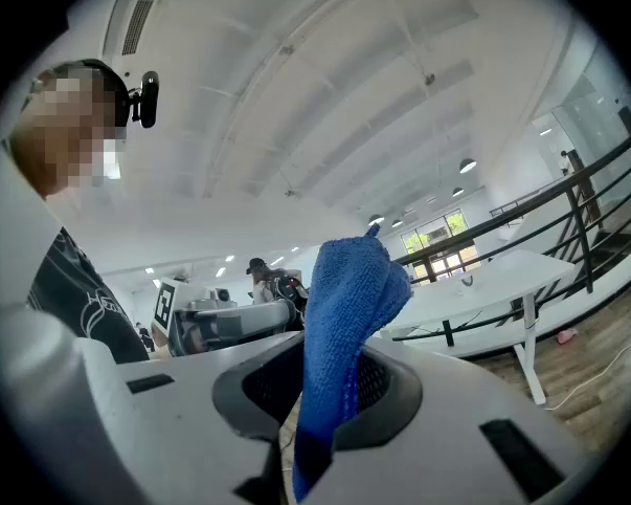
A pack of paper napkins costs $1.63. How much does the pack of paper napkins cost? The pack of paper napkins costs $1.63.
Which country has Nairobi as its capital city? Nairobi is the capital city of Kenya.
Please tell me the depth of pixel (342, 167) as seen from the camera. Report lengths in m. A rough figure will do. Approximately 4.0 meters.
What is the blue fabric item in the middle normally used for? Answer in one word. Cleaning
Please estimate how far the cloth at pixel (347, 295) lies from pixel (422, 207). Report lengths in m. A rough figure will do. Approximately 7.7 meters.
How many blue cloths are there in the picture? There is one blue cloth.
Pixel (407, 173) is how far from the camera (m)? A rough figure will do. Approximately 4.5 meters.
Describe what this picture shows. A blue cloth is held up in the foreground of a bright white room with desks, a curved black railing and a few people, one of them close by on the left wearing a device on their head.
